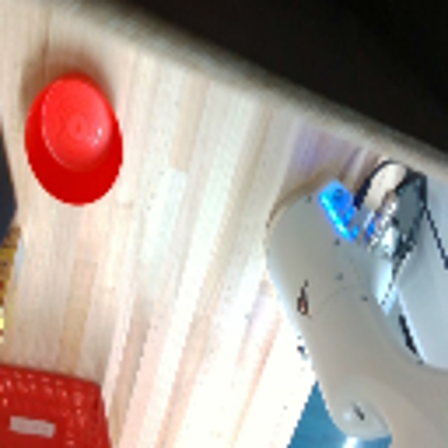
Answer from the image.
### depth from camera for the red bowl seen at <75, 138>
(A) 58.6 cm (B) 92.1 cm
(A) 58.6 cm

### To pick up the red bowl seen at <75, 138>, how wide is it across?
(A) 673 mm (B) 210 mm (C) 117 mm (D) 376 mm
(C) 117 mm

